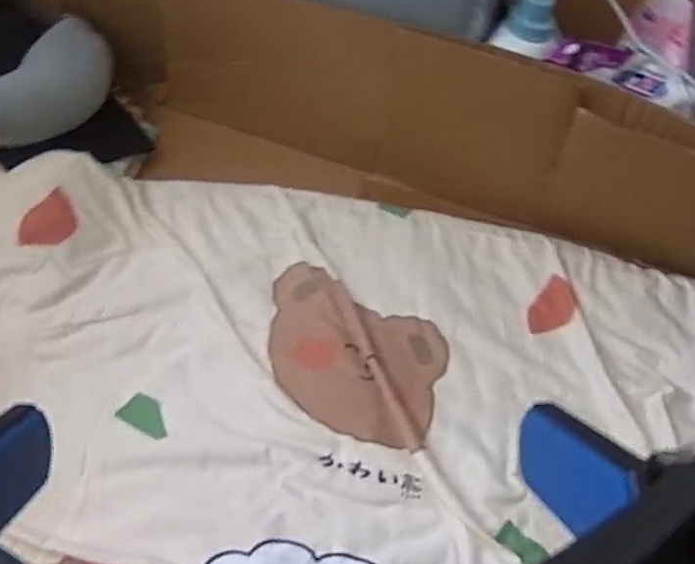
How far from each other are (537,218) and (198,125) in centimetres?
44.0

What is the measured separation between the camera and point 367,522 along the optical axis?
602 mm

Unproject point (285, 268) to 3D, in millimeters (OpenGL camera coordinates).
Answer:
(-65, 14, -753)

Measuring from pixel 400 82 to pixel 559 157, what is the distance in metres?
0.190

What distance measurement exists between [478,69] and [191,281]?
366mm

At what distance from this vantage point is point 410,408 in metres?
0.672

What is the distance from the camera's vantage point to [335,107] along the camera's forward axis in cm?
83.3

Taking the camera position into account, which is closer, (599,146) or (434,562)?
(434,562)

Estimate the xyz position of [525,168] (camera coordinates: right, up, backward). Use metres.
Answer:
(0.196, 0.121, -0.767)

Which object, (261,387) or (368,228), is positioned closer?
(261,387)

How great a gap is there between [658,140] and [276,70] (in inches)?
17.23

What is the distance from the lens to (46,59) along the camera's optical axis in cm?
73.3

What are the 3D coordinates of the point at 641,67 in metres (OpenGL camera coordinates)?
(0.318, 0.223, -0.703)

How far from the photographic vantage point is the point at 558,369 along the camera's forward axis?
70.7 centimetres

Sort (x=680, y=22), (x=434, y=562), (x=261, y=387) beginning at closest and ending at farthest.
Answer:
(x=434, y=562) < (x=261, y=387) < (x=680, y=22)

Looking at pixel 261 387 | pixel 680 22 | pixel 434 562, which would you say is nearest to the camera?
pixel 434 562

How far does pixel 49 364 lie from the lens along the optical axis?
0.662m

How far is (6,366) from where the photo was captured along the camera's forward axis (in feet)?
2.131

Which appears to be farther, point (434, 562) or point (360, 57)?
point (360, 57)

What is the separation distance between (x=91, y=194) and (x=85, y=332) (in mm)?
159

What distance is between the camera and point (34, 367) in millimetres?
656

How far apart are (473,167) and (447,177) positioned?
1.41 inches

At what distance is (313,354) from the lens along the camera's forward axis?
695 mm
